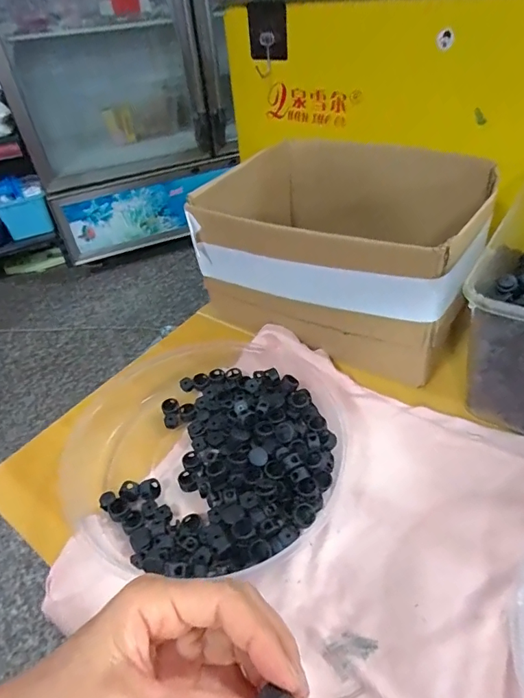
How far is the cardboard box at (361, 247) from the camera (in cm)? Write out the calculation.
Edges: (185, 210), (494, 210)
Physical size ≈ 34.9 cm
Apparent size = 494 - 185 = 309 px
Focal length ≈ 450 px
Distance from the camera = focal length × physical size / apparent size = 450 × 34.9 / 309 = 50.8 cm
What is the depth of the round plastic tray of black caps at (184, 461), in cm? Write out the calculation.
Edges: (60, 461), (342, 461)
Physical size ≈ 25.3 cm
Apparent size = 342 - 60 = 282 px
Distance from the camera = focal length × physical size / apparent size = 450 × 25.3 / 282 = 40.4 cm
